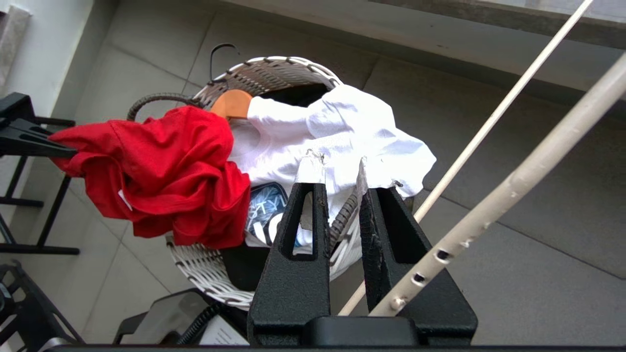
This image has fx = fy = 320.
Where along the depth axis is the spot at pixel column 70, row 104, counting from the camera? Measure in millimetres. It's roughly 1323 millimetres from the lens.
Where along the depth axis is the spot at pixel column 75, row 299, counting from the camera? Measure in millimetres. It's roughly 1207 millimetres from the lens.
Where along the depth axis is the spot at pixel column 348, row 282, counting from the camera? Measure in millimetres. It's roughly 687 millimetres from the lens.
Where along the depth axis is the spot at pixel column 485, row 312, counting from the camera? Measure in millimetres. It's roughly 570 millimetres from the lens.
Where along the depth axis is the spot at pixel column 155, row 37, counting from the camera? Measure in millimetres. It's roughly 1129 millimetres from the lens.
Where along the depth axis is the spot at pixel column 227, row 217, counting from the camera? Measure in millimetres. It's roughly 403 millimetres from the lens.
